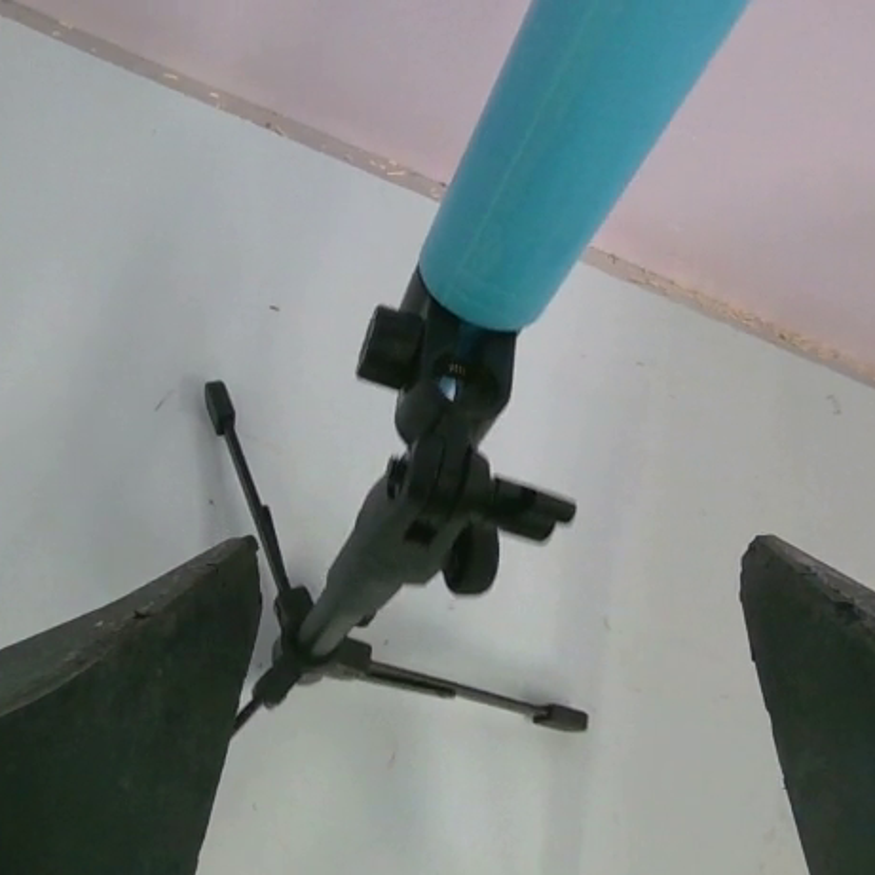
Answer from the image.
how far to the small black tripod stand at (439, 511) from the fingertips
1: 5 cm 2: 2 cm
2
